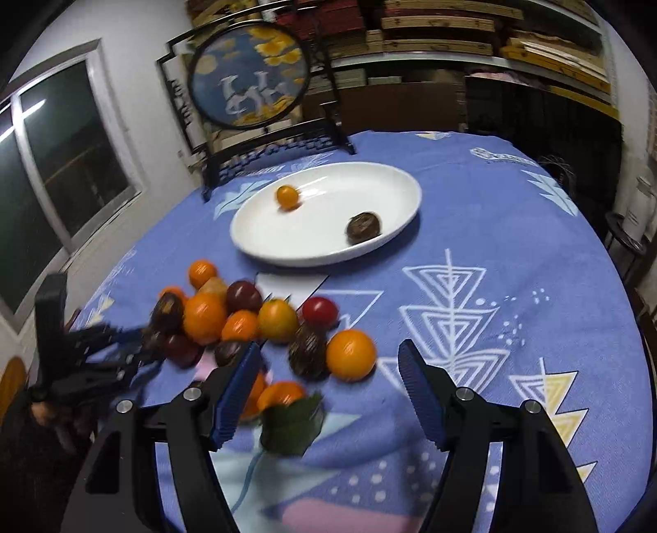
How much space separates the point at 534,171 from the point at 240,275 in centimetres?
56.6

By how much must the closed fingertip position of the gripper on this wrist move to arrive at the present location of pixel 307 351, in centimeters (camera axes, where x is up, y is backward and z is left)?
(-1.4, -4.2, 1.7)

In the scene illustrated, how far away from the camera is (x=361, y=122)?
1.138 metres

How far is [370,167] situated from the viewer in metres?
0.387

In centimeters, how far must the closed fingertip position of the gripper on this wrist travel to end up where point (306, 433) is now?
5.8

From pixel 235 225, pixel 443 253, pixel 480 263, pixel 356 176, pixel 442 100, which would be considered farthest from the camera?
pixel 442 100

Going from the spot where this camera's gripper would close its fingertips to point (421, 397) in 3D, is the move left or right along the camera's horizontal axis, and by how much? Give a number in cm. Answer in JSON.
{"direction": "right", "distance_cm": 3.4}

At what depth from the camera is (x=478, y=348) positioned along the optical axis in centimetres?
16.4

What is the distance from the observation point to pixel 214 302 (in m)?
0.204

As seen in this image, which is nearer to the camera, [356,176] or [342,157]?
[356,176]

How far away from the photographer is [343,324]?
0.221 metres

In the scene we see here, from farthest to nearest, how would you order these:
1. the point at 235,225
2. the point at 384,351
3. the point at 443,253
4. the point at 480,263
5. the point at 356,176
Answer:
the point at 356,176 → the point at 235,225 → the point at 443,253 → the point at 480,263 → the point at 384,351

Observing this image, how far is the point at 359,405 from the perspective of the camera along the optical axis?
163 mm

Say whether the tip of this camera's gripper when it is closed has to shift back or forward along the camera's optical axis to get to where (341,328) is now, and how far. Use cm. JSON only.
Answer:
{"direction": "forward", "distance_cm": 8.8}

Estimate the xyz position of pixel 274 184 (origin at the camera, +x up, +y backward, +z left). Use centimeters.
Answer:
(16.2, -40.5, 9.7)

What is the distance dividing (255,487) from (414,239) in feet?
0.943

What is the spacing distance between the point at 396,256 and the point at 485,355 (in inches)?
5.72

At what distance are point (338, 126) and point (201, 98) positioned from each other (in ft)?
1.187

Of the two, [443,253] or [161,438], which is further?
[443,253]

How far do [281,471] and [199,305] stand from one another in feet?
0.489

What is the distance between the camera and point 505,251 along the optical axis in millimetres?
233

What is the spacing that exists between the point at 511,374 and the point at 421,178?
1.151 ft

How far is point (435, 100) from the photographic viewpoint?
3.040 ft

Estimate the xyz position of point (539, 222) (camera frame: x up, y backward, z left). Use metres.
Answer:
(0.077, -0.247, -0.280)

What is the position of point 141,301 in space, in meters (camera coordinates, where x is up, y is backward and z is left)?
(-0.034, -0.308, 0.289)

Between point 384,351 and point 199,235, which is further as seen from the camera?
point 199,235

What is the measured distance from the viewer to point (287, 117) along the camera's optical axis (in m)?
1.187
